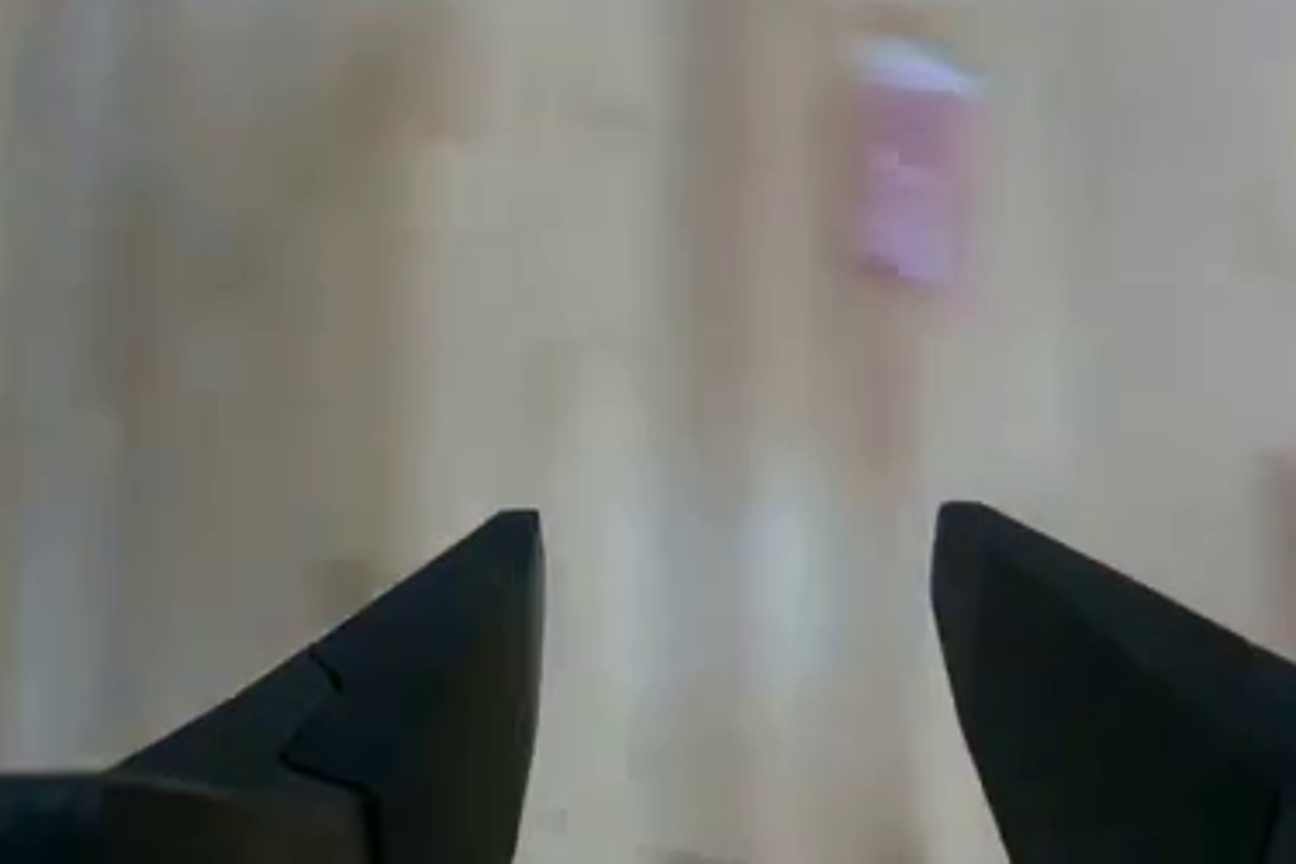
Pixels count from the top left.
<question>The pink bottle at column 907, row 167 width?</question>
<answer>3.1 cm or so.</answer>
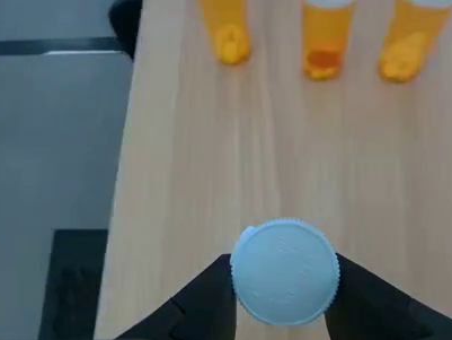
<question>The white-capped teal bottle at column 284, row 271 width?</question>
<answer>2.6 cm or so.</answer>
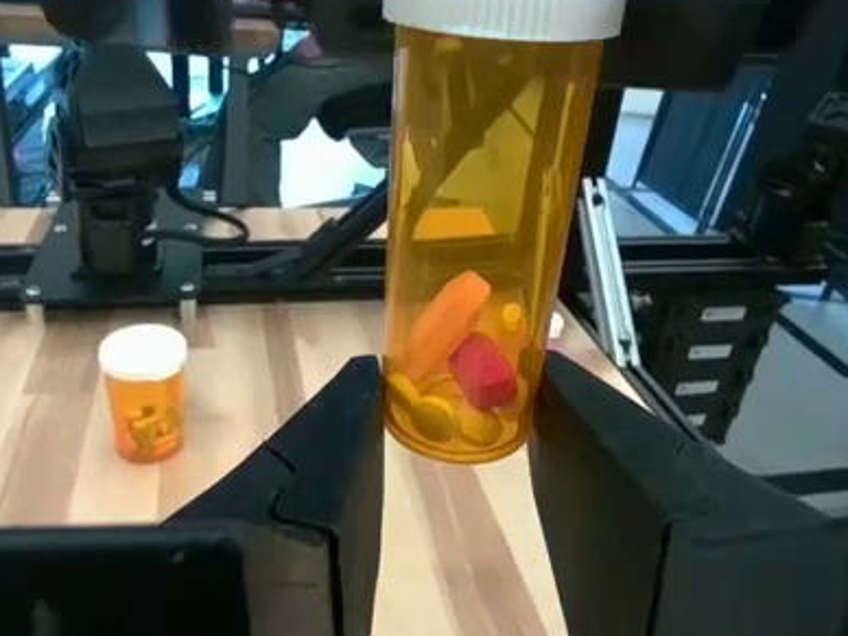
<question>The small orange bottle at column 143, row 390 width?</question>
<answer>4.0 cm or so.</answer>
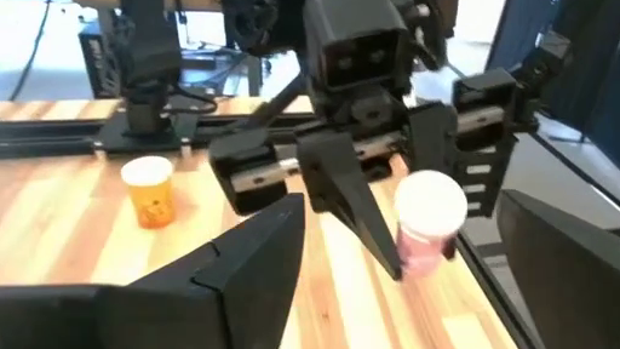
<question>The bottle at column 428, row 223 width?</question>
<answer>2.4 cm or so.</answer>
